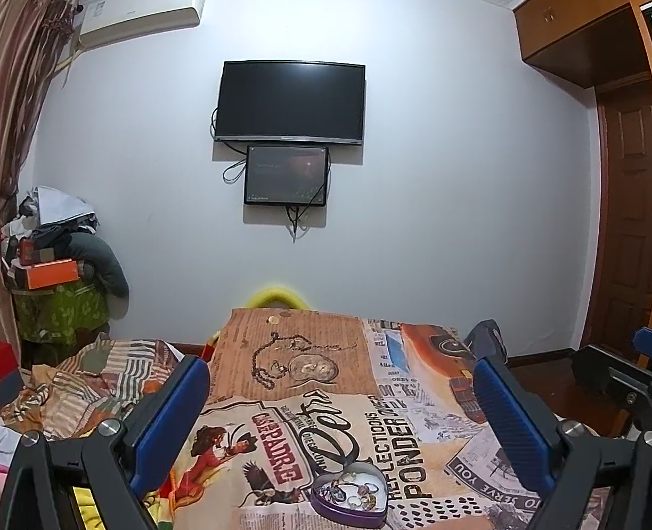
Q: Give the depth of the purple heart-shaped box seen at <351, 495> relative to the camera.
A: The purple heart-shaped box seen at <351, 495> sits about 0.34 m away.
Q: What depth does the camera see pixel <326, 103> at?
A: About 1.48 m from the camera.
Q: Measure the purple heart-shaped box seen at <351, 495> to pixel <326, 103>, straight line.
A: 1.57 m or so.
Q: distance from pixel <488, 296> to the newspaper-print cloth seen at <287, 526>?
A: About 1.80 m apart.
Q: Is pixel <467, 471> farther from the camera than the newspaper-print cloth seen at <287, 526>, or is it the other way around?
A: Pixel <467, 471> is deeper.
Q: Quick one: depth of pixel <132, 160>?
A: Close to 1.51 m.
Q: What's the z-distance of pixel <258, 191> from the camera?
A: It's about 1.52 m away.
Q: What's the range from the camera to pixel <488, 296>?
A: About 1.78 m from the camera.
